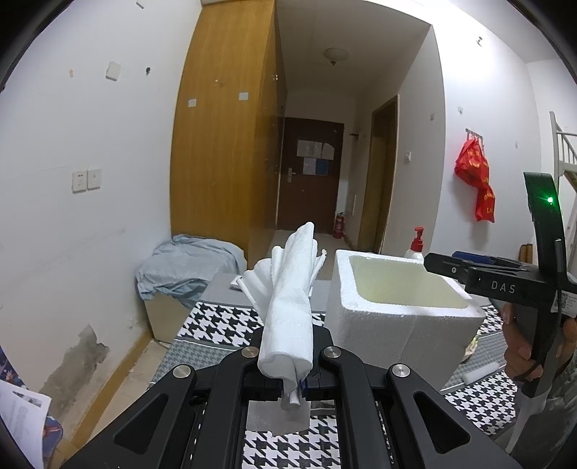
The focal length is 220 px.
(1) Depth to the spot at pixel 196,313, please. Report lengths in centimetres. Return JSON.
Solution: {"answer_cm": 41}
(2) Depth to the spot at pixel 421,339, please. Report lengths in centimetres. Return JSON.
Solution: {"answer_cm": 18}
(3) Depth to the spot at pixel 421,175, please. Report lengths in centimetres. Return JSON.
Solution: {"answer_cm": 146}
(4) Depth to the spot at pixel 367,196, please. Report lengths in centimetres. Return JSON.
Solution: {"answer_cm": 274}
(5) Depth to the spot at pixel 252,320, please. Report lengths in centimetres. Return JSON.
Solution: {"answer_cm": 41}
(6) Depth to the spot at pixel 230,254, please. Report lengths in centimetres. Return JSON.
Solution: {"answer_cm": 134}
